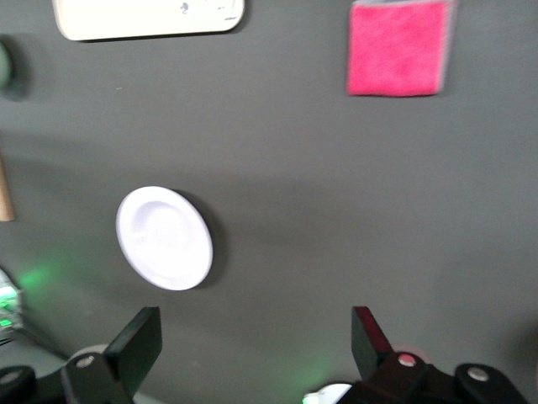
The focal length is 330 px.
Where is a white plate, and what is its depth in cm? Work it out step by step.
Pixel: (163, 233)
Endpoints: (139, 189), (189, 288)
Span in pixels = √((189 − 139)² + (288 − 189)²) = 111 px
Physical span ≈ 21.9 cm
Depth = focal length × physical span ÷ span in pixels = 330 × 21.9 ÷ 111 = 65.1 cm
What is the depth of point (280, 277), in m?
0.60
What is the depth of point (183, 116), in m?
0.58
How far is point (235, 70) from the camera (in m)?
0.52
